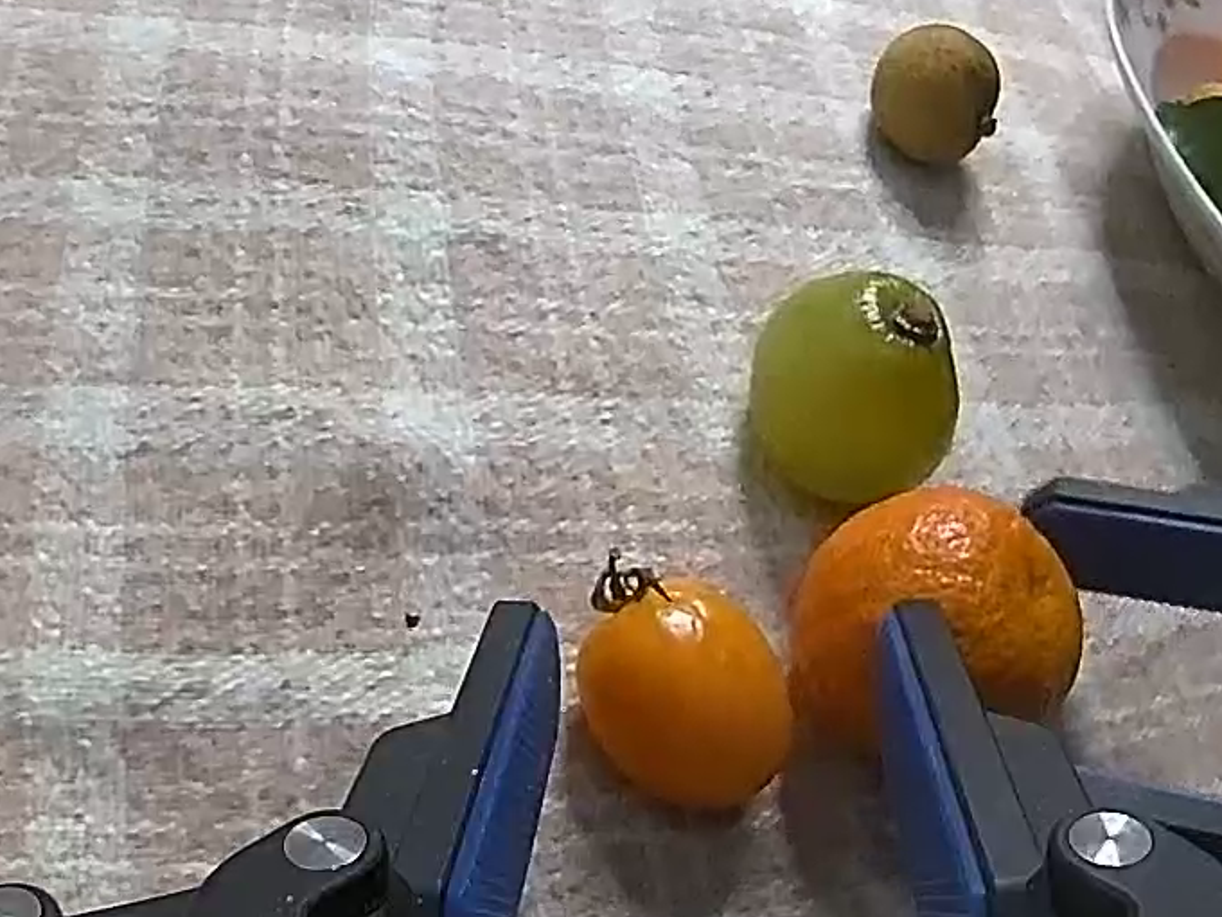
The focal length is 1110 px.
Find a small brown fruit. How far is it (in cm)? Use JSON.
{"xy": [933, 90], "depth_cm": 21.8}
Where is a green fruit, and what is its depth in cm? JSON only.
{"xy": [852, 387], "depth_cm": 15.5}
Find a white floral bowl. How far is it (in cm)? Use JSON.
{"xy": [1172, 54], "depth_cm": 27.9}
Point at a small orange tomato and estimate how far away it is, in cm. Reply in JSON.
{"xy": [681, 693], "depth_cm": 12.3}
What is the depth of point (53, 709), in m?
0.108
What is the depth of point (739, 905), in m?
0.128
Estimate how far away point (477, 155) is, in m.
0.184
